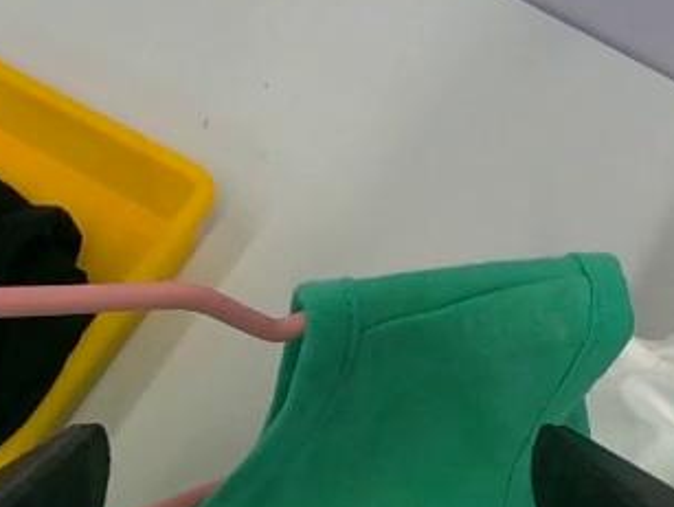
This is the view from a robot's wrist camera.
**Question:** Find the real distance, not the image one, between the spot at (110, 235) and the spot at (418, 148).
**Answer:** approx. 215 mm

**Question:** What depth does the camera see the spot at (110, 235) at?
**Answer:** approx. 547 mm

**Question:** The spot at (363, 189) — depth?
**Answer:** approx. 582 mm

